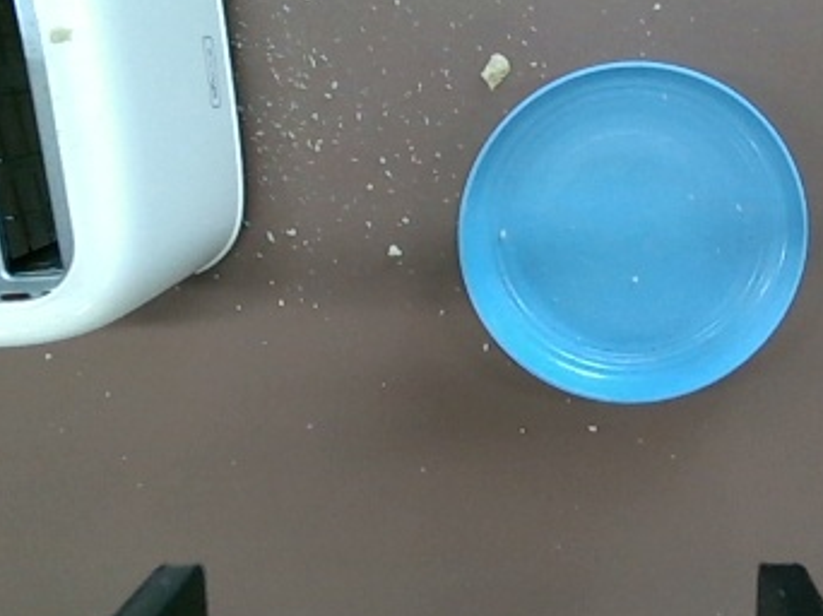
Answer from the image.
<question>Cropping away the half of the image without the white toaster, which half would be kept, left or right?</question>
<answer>left</answer>
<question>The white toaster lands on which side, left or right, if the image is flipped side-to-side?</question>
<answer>right</answer>
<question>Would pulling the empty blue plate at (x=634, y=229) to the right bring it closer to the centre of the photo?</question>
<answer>no</answer>
